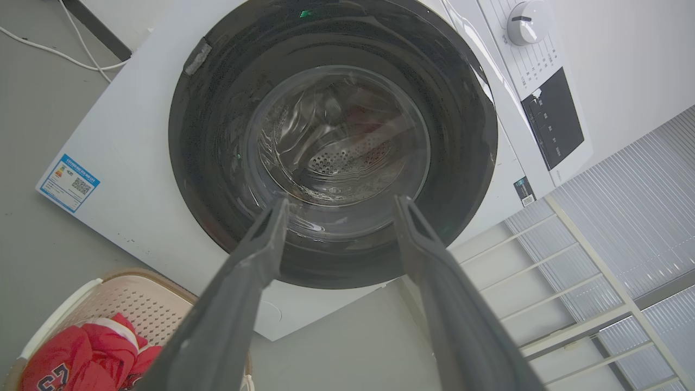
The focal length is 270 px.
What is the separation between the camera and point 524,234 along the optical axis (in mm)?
1734

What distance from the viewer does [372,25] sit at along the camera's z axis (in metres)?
0.33

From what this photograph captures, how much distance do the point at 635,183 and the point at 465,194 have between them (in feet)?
6.08

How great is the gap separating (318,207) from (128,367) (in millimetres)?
396

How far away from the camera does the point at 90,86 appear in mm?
716

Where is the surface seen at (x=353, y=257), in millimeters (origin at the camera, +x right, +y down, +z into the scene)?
(17, 134, 511)

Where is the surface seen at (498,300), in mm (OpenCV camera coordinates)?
(1000, 731, 1708)

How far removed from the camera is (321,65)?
37.6 centimetres

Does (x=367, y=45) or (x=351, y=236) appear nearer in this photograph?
(x=367, y=45)

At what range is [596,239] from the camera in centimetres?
166.8

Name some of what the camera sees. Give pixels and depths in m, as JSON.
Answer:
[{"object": "knob", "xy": [524, 21], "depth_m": 0.355}, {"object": "door", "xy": [216, 135], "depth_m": 0.398}]

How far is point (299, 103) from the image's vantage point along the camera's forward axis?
0.44m

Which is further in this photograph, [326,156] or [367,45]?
[326,156]

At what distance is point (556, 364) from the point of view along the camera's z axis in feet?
4.99

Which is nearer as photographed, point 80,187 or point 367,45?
point 367,45

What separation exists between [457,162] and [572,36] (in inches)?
36.35

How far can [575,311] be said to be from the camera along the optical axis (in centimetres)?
152.3

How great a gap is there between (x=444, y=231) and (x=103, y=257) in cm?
65.0
